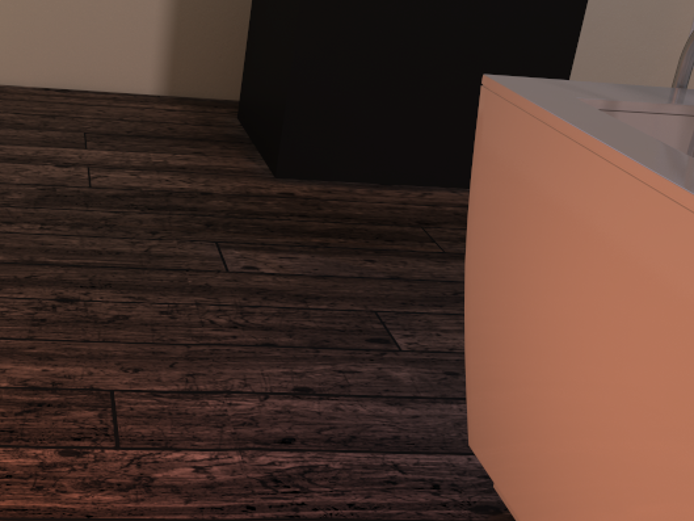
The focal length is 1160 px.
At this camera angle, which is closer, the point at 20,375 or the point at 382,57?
the point at 20,375

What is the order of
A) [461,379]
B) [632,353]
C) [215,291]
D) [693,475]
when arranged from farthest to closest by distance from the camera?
[215,291], [461,379], [632,353], [693,475]

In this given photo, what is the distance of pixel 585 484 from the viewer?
146 centimetres

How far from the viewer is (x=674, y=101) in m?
1.76

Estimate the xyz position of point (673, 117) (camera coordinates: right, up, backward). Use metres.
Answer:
(0.47, 0.21, -1.74)

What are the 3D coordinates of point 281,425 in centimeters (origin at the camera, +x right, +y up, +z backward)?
(-12, -29, -204)

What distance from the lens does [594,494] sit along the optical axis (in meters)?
1.44

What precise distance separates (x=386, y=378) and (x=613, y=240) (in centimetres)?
97

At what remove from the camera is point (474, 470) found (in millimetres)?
1997

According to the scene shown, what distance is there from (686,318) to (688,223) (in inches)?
3.8

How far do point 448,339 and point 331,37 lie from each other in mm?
1243

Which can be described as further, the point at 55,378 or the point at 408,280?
the point at 408,280

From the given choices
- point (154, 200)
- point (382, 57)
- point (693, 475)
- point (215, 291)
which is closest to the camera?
point (693, 475)

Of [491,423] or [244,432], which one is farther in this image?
[244,432]

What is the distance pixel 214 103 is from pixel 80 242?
1.79m

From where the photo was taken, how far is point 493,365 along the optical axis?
1.74m

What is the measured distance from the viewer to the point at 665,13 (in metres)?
4.85

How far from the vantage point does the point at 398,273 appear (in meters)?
2.87

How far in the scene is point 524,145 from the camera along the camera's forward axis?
164cm

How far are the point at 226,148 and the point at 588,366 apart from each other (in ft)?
8.27

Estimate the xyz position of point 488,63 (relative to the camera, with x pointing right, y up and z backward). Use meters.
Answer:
(0.42, 0.59, -3.56)

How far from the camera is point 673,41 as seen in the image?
16.1 ft

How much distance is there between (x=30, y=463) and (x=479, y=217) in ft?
2.61
